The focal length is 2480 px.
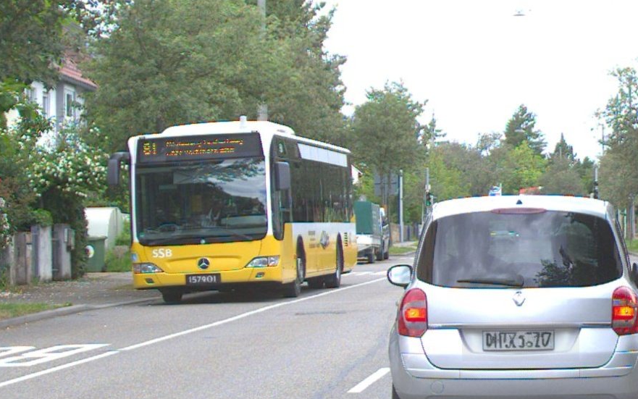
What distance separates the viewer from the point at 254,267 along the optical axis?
138ft

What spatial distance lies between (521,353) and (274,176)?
1152 inches

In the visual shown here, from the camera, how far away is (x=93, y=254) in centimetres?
5467

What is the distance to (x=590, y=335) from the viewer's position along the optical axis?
14.8m

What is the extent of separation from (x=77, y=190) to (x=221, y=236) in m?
12.7

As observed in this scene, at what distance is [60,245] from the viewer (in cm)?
5159

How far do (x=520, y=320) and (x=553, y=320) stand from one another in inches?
7.9

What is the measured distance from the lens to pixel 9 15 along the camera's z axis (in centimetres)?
3494

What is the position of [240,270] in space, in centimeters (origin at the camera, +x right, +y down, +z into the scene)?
(-133, 119, 4209)

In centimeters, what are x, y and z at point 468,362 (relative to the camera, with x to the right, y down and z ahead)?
(89, 97, 1480)

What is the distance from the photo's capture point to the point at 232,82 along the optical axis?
51813mm

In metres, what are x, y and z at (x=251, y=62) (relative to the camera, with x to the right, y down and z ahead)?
(-1.35, -2.72, 50.04)

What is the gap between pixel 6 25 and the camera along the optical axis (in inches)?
1424

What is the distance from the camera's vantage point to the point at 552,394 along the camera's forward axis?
1473 centimetres

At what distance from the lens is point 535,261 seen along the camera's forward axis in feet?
48.8
